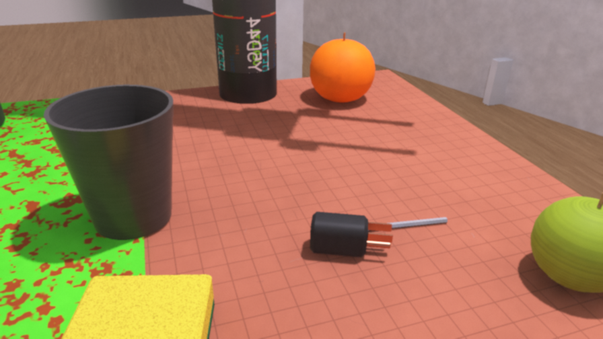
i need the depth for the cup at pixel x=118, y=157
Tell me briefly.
It's roughly 0.304 meters from the lens.
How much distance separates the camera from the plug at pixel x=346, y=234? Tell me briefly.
It's roughly 0.324 meters from the lens.
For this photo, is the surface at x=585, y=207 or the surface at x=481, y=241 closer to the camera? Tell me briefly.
The surface at x=585, y=207 is closer to the camera.
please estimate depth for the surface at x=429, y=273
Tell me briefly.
0.325 meters or so.
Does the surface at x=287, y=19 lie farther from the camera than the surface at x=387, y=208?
yes
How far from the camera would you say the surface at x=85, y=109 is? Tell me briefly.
That's 0.351 meters.
